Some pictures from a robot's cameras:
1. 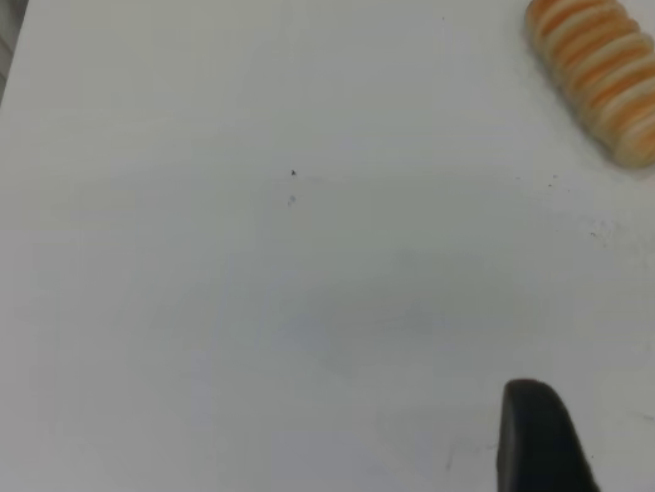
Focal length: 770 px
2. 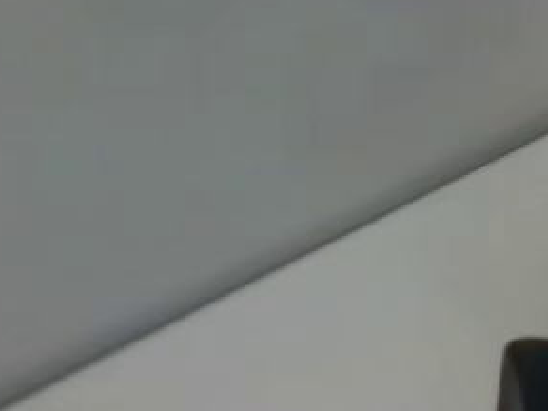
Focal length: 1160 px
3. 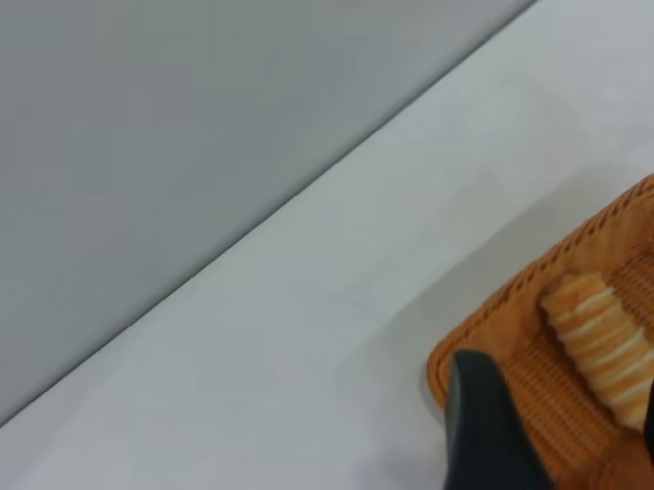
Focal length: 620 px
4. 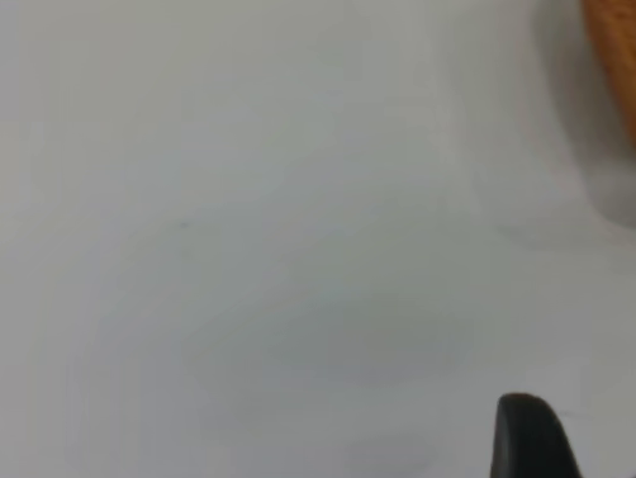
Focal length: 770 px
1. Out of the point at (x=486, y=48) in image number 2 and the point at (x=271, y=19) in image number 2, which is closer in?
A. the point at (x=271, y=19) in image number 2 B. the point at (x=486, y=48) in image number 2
A. the point at (x=271, y=19) in image number 2
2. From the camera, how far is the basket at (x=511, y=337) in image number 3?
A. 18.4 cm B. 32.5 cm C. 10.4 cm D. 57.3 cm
D. 57.3 cm
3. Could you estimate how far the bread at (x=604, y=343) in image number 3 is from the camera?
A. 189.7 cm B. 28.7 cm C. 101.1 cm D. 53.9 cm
D. 53.9 cm
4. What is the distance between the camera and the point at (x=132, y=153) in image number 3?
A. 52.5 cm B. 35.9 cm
A. 52.5 cm
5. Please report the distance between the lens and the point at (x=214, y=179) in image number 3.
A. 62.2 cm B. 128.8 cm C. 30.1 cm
A. 62.2 cm
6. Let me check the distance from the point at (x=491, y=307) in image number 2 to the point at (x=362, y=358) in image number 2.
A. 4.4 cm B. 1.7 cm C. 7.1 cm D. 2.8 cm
C. 7.1 cm
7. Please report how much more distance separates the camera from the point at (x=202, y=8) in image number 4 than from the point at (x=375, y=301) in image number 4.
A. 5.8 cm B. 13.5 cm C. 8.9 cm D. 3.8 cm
B. 13.5 cm
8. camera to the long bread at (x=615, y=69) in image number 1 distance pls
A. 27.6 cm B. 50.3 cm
B. 50.3 cm
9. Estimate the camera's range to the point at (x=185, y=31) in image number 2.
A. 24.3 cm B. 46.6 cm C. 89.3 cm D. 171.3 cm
B. 46.6 cm
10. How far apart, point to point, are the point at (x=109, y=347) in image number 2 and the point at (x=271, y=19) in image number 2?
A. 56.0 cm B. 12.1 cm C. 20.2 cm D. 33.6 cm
C. 20.2 cm
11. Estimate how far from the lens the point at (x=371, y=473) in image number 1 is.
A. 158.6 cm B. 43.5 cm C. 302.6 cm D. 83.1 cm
B. 43.5 cm
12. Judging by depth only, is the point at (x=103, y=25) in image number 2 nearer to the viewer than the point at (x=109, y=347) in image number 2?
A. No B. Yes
B. Yes
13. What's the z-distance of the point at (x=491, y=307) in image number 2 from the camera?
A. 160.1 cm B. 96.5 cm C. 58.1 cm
C. 58.1 cm
